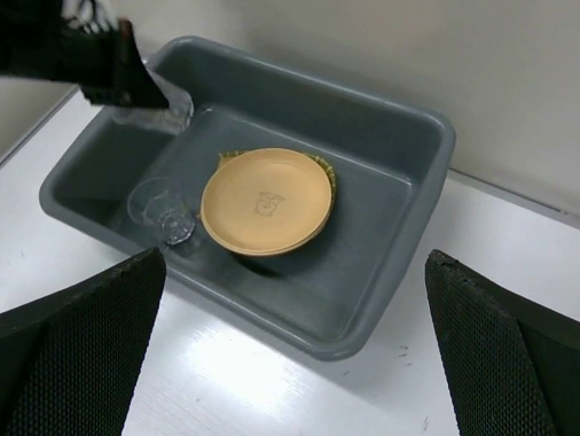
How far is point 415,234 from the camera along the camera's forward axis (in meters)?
0.54

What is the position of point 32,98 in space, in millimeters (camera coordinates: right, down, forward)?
(-530, -247, 936)

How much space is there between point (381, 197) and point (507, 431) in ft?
2.15

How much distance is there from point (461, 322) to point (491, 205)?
2.153ft

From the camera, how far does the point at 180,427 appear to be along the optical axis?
62.5 centimetres

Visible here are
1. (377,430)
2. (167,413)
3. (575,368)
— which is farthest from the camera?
(167,413)

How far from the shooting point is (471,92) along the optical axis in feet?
1.96

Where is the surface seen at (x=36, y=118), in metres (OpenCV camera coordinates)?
(-0.534, -0.209, 0.958)

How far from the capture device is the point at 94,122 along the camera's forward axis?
70.4 centimetres

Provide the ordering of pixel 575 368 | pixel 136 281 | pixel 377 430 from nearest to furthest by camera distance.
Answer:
pixel 575 368
pixel 136 281
pixel 377 430

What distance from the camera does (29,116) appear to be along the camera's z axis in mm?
946

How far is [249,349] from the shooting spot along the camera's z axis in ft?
2.16

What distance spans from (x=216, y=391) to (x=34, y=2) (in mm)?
512

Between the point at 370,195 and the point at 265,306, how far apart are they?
24.4cm

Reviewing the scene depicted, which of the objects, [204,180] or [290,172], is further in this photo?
[204,180]

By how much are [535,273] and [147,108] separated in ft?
1.94

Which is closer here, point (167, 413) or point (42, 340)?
point (42, 340)

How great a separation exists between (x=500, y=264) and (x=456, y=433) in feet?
0.80

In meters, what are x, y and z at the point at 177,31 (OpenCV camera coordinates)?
(-0.215, -0.356, 0.854)

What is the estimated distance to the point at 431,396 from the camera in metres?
0.59

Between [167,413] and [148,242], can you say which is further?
[148,242]

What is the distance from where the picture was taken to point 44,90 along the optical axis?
37.34 inches

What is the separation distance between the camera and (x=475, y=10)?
0.50 metres
